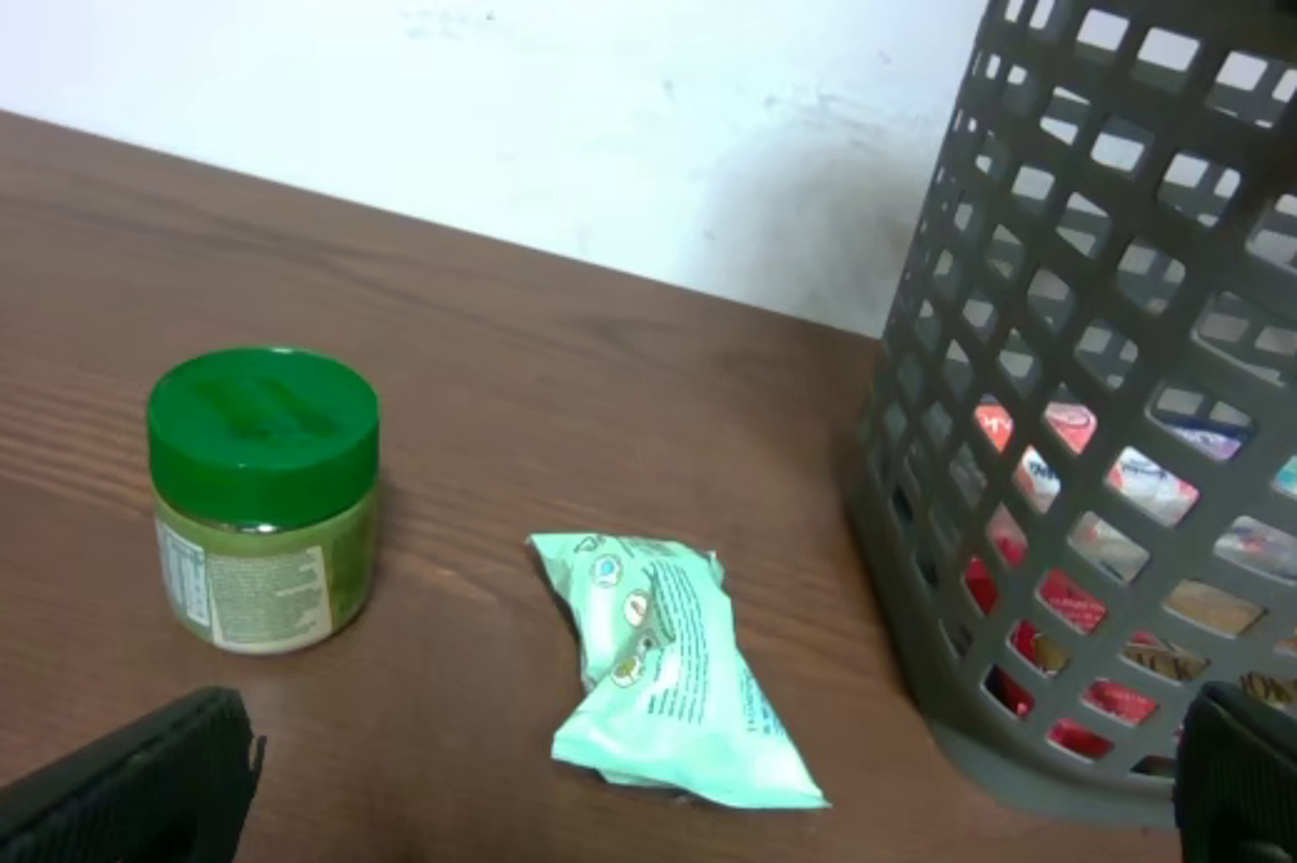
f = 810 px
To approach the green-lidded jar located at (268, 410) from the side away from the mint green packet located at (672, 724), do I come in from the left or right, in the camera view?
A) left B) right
A
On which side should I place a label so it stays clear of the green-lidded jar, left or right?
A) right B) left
A
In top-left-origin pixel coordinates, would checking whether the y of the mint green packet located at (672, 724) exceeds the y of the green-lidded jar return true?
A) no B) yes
B
